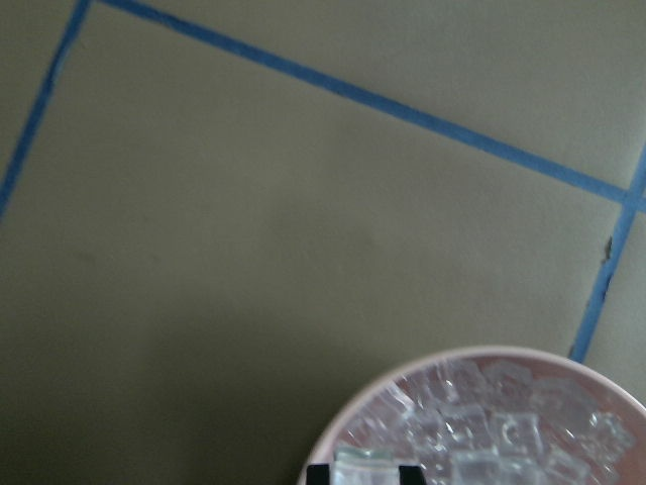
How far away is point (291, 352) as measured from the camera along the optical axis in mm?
320

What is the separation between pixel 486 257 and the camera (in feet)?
1.047

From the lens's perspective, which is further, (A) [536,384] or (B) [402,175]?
(B) [402,175]

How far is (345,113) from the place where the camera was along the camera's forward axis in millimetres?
325

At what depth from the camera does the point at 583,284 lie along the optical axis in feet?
1.040

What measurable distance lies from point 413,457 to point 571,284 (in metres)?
0.160

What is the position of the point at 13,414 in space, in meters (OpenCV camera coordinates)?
(-0.216, 0.121, 0.322)

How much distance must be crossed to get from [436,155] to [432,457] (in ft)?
0.626

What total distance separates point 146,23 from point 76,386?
258mm

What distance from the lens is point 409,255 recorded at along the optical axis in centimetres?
32.0

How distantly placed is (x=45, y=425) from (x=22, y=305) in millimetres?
85

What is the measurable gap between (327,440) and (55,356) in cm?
21.4

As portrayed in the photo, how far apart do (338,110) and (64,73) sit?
196mm

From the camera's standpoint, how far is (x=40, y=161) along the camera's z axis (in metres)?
0.328

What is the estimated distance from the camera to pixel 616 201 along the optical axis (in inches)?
12.54

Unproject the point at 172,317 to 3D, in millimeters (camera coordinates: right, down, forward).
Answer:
(-105, 53, 322)

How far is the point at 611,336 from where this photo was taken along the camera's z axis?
1.034 ft

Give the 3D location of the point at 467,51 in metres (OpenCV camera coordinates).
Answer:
(0.100, -0.132, 0.324)

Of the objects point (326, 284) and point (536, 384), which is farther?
point (326, 284)

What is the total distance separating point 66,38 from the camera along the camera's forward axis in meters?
0.330
